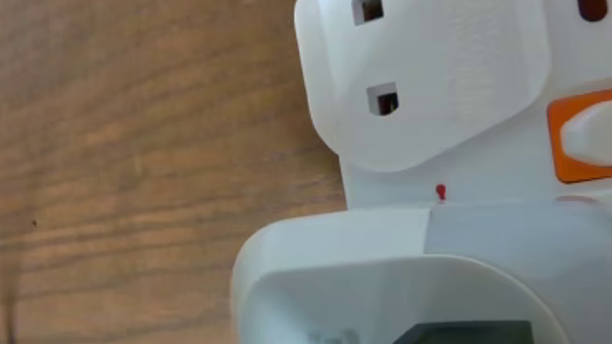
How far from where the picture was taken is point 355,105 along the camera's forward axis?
0.363 feet

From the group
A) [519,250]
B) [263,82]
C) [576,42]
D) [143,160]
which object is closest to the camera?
[519,250]

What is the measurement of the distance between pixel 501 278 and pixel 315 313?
0.099 ft

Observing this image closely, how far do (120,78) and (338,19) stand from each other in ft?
0.29

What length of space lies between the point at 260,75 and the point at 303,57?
1.58 inches

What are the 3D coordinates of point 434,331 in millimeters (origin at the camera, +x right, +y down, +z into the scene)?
(17, 21, 70)

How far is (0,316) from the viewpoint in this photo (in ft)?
0.68

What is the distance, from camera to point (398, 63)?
107 millimetres

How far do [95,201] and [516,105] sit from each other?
0.456 feet

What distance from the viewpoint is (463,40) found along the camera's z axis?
10.1 centimetres

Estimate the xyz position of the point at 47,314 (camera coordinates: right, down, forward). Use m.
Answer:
(-0.093, 0.052, 0.196)

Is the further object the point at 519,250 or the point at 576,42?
the point at 576,42

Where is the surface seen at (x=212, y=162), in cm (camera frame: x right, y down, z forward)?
(-2.7, -0.3, 16.1)

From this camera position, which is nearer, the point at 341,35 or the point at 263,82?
the point at 341,35

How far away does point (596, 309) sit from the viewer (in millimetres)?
68

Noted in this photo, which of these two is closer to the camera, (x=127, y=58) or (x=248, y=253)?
(x=248, y=253)

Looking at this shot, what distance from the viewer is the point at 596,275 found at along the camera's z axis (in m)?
0.07

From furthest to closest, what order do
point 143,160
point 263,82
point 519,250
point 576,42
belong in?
point 143,160, point 263,82, point 576,42, point 519,250

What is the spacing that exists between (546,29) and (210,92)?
3.75 inches

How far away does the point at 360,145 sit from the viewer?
0.364 ft

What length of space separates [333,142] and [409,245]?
4.0 cm

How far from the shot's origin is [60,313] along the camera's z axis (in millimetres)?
193

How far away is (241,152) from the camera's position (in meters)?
0.16
